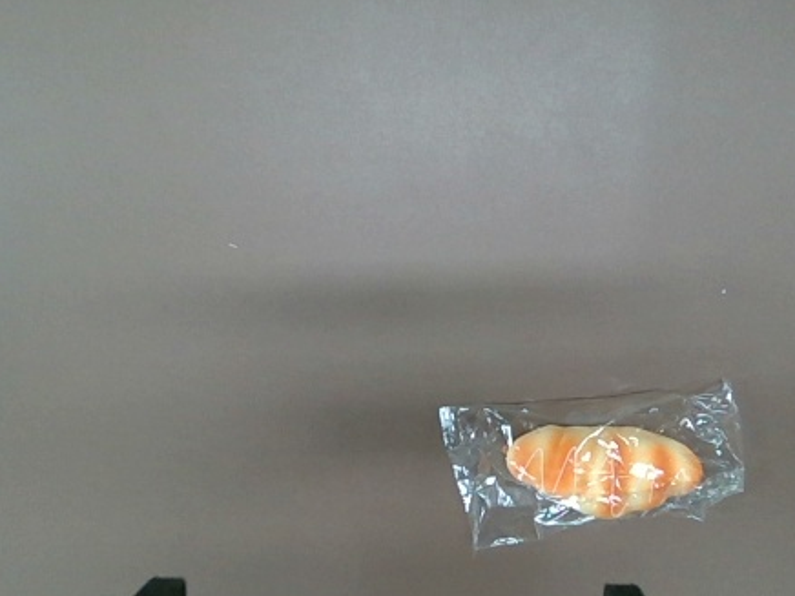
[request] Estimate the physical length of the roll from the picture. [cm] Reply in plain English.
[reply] The overall length of the roll works out to 20.2 cm.
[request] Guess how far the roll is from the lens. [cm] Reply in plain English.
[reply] The roll appears at a camera distance of 47.1 cm.
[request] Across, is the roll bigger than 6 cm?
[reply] Yes.
